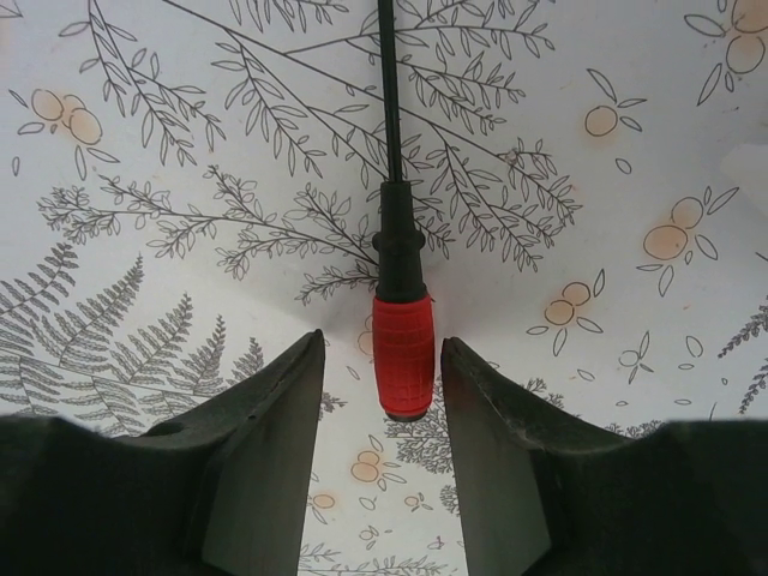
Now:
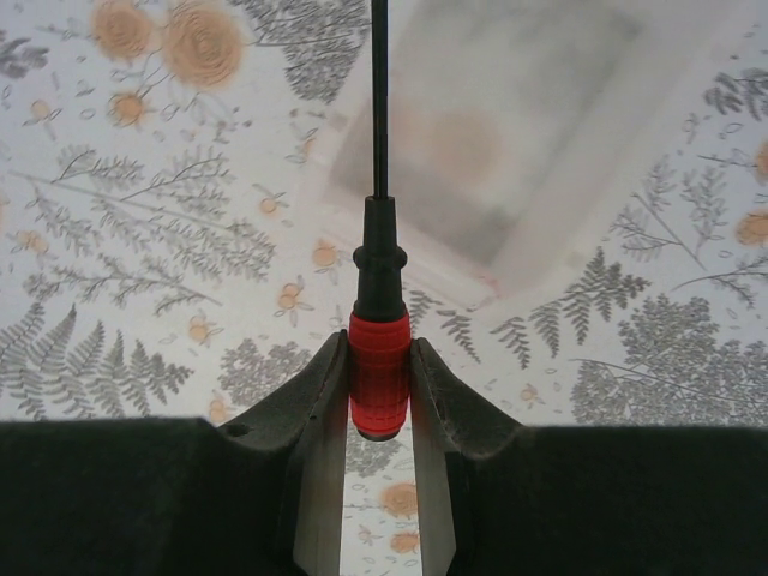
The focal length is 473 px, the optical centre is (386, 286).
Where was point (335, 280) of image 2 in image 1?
[663, 287]
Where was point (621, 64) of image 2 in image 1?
out of view
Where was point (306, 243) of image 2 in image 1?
[641, 210]
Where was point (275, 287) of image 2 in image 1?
[547, 283]
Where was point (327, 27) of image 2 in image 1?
out of view
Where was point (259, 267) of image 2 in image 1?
[532, 241]
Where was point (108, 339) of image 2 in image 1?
[197, 329]
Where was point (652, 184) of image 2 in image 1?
out of view
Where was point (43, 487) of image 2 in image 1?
on the gripper
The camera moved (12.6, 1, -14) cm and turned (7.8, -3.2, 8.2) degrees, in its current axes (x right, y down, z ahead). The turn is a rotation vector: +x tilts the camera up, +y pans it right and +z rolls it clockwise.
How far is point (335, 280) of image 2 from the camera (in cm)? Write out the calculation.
Same point in image 1: (663, 287)
Lens distortion: small
Without the rotation = (663, 287) rotated by (-7.8, 3.2, -8.2) degrees = (703, 310)
Parallax in x = 703 - 335 = 368 px
Pixels from centre = 703 - 386 = 317 px
Depth = (focal length · move right - pixels from centre · move ahead) / parallax = (473 · 12.6 - 317 · (-14)) / 368 = (5959.8 - (-4438)) / 368 = 10397.8 / 368 = 28.3 cm
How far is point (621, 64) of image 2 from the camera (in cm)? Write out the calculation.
Same point in image 1: out of view, so can't triangulate
Depth ≈ 24.1 cm
